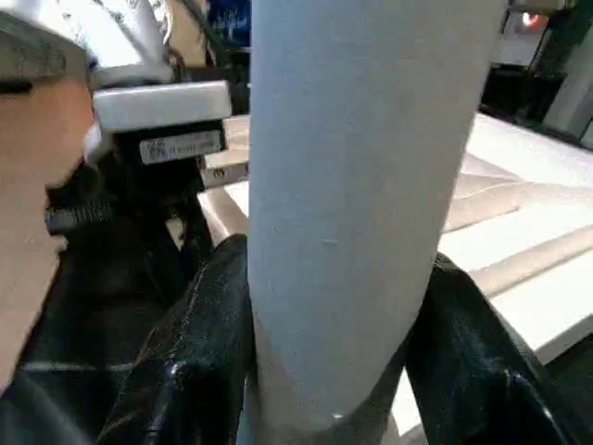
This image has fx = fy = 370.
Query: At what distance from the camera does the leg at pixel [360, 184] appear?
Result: About 5.1 cm
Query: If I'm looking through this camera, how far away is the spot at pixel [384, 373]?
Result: About 7.2 cm
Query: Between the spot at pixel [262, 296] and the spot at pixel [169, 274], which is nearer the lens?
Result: The spot at pixel [262, 296]
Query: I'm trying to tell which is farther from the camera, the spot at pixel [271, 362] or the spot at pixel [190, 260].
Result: The spot at pixel [190, 260]
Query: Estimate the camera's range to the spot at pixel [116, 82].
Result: About 21.7 cm
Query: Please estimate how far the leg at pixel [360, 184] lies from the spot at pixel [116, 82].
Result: About 21.8 cm
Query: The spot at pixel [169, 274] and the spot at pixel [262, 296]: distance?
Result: About 17.5 cm
